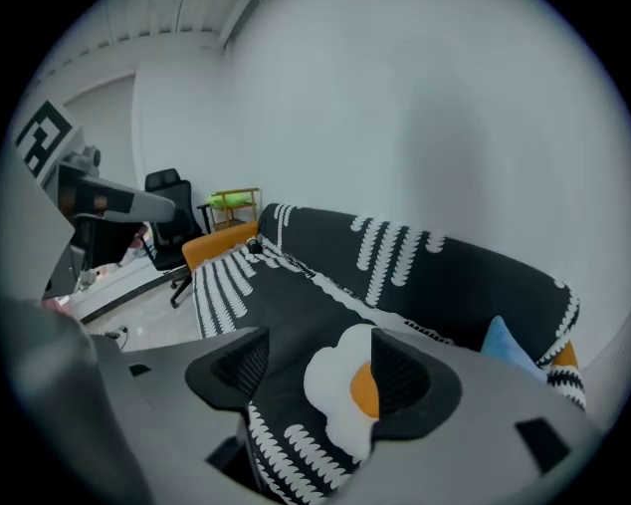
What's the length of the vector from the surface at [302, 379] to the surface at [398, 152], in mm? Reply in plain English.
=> The surface at [302, 379] and the surface at [398, 152] are 696 millimetres apart.
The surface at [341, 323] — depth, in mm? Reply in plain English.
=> The camera is separated from the surface at [341, 323] by 470 millimetres.
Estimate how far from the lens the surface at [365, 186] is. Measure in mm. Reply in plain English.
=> The z-distance from the camera to the surface at [365, 186] is 516 millimetres.
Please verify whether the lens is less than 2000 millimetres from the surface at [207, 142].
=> yes
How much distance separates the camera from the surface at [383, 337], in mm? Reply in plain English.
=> From the viewpoint of this photo, the surface at [383, 337] is 74 millimetres away.
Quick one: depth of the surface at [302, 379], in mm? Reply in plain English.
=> The surface at [302, 379] sits 309 millimetres from the camera.
